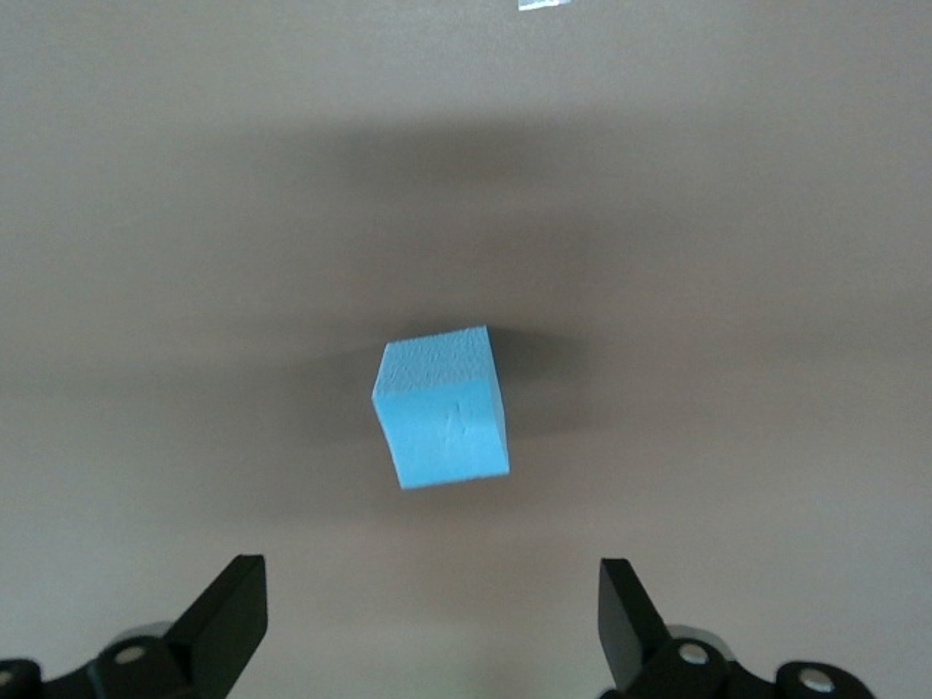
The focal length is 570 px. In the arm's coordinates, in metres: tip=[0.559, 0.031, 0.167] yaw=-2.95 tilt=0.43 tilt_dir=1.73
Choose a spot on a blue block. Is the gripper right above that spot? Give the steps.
Blue block: pixel (434, 396)
Going straight down, the gripper lands at: (454, 305)
Gap right in the picture ≈ -0.008 m
Gap up in the picture ≈ -0.017 m
Picture right, in the arm's axes = (cos(yaw), sin(yaw)) = (cos(-2.95), sin(-2.95)) = (-0.982, -0.190)
Picture up, in the arm's axes = (-sin(yaw), cos(yaw)) = (0.190, -0.982)
Move = gap right × picture right + gap up × picture up = -0.008 × (-0.982, -0.190) + (-0.017) × (0.190, -0.982) = (0.005, 0.018) m
Target = tip + move = (0.559, 0.031) + (0.005, 0.018) = (0.564, 0.049) m
Distance to move = √(0.005² + 0.018²) = 0.019 m
Lined up (within 0.02 m)? 0.019 < 0.02, so yes
